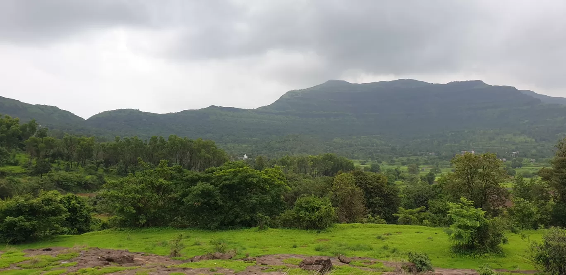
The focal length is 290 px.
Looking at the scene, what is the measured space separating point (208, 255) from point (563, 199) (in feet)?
86.1

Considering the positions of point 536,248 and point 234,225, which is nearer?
point 536,248

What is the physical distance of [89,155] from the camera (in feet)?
192

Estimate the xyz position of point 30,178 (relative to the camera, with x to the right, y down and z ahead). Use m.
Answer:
(-37.19, 6.00, 42.50)

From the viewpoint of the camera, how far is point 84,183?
4744cm

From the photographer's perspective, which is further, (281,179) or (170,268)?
(281,179)

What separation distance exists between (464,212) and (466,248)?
208 centimetres

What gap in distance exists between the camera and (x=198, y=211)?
2339cm

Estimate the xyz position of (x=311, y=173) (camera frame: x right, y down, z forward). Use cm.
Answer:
(762, 959, 7650)

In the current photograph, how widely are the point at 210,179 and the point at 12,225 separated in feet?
41.5

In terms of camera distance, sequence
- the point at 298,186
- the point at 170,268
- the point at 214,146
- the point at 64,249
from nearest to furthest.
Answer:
the point at 170,268
the point at 64,249
the point at 298,186
the point at 214,146

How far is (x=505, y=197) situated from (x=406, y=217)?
8.88m

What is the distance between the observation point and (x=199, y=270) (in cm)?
1069

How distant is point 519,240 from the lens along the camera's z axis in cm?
1697

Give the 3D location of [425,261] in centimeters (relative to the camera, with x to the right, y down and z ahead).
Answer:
(563, 490, 1138)

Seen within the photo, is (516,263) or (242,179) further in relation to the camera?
(242,179)

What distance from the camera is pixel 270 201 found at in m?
24.4

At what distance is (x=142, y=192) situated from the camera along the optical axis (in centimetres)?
2231

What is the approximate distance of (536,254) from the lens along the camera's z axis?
434 inches

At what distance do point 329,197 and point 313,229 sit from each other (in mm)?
10265

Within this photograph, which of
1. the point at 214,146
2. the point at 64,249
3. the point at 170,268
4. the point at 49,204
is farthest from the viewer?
the point at 214,146

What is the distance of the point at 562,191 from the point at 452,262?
15633mm

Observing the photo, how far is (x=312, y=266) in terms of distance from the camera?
10484 millimetres
